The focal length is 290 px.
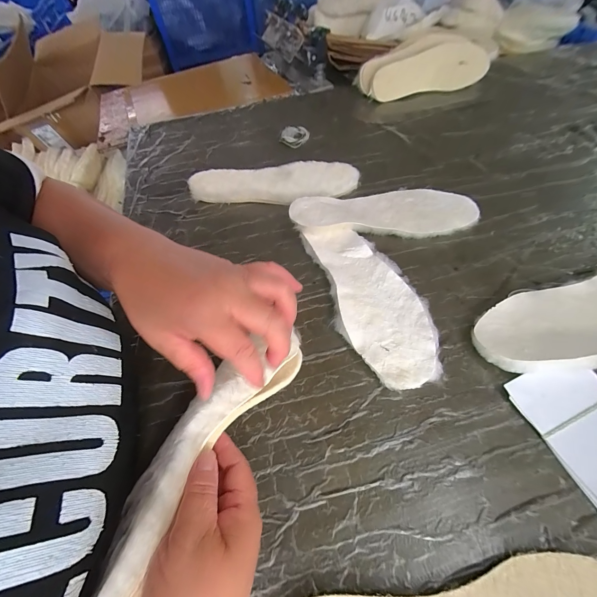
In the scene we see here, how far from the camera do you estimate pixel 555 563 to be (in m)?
0.21

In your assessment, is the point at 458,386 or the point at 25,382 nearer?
the point at 25,382

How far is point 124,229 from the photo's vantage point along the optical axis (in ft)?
0.81

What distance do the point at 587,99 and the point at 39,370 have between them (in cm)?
96.9

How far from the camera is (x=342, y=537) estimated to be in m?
0.24

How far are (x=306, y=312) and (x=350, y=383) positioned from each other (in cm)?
10.1

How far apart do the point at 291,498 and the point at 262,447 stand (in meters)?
0.05

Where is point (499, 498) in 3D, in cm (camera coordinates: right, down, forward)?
(17.2, 17.1, 24.6)

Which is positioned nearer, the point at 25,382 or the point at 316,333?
the point at 25,382

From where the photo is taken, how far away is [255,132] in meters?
0.61

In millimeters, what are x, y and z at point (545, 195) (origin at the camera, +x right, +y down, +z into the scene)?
(387, -161, 452)

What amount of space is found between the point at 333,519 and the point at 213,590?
0.411 feet

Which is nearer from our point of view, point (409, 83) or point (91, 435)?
point (91, 435)

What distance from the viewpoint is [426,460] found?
0.870 feet

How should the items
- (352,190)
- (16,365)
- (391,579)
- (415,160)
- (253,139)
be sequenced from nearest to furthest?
(16,365) < (391,579) < (352,190) < (415,160) < (253,139)

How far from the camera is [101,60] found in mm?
1101

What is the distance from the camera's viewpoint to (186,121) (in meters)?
0.64

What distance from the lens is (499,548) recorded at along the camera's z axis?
22.7 cm

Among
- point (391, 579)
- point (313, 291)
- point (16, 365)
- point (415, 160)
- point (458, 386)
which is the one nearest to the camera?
point (16, 365)

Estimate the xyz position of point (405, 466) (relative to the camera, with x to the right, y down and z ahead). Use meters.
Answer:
(0.098, 0.153, 0.264)

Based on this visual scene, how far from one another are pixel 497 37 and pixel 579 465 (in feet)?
3.34

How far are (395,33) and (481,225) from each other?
2.547ft

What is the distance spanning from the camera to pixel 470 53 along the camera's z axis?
633mm
